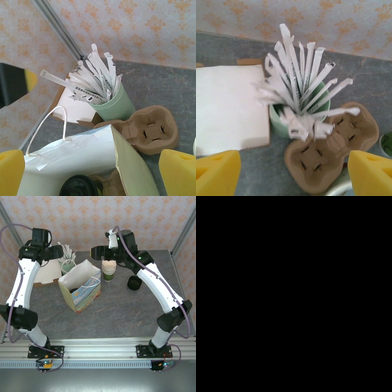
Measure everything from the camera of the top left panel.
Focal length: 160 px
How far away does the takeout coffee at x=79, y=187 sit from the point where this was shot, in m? approx. 0.33 meters
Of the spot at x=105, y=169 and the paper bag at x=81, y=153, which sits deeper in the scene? the spot at x=105, y=169
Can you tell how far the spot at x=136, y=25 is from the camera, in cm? approx. 49 centimeters
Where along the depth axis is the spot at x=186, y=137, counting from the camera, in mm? approx. 418 millimeters
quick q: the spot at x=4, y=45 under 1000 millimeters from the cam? yes
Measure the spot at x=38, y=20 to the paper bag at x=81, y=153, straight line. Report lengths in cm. approx. 58 centimeters
